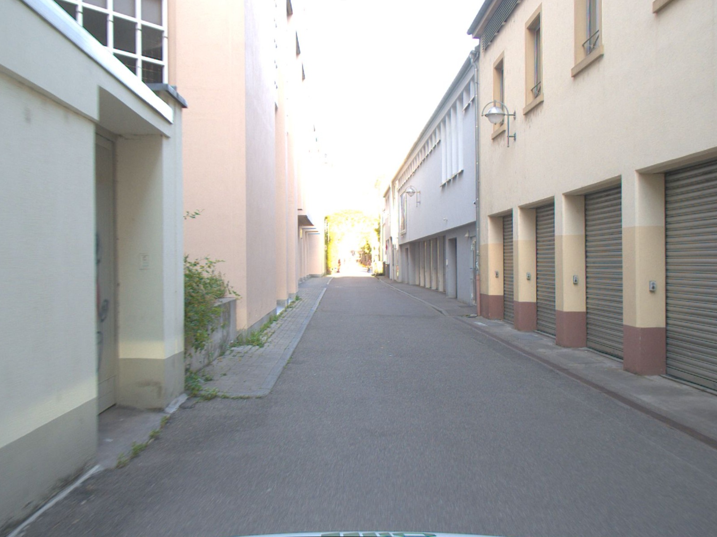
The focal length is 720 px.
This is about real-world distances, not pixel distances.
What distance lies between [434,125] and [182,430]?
27076 millimetres

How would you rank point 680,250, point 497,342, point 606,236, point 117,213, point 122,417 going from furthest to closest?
1. point 497,342
2. point 606,236
3. point 680,250
4. point 117,213
5. point 122,417

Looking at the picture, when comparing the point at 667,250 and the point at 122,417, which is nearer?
the point at 122,417

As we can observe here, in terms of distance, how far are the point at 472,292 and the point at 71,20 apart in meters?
21.2

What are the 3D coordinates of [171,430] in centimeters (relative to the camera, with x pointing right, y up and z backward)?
(-167, -138, -644)

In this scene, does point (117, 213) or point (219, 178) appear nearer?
point (117, 213)

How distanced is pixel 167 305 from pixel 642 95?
7330 mm

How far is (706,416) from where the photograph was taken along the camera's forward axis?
25.5 feet

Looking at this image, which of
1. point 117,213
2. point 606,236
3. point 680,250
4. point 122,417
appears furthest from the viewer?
point 606,236

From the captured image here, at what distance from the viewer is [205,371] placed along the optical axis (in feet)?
30.6

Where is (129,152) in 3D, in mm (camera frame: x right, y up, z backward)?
(-2308, 1115, -7218)

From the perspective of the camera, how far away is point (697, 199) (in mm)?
9887

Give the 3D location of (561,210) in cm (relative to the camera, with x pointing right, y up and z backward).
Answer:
(395, 108, -1422)

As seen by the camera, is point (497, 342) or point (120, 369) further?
point (497, 342)

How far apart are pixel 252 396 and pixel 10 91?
4.90m

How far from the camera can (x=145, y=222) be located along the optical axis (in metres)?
7.20

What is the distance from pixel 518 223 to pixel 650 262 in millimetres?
6961

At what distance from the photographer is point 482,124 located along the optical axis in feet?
70.7

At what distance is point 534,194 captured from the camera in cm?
1604

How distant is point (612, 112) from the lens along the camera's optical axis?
1157 cm

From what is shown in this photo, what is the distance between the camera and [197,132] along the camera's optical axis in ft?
42.2

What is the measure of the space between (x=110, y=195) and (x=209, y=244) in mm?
6021

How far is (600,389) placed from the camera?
9289 millimetres
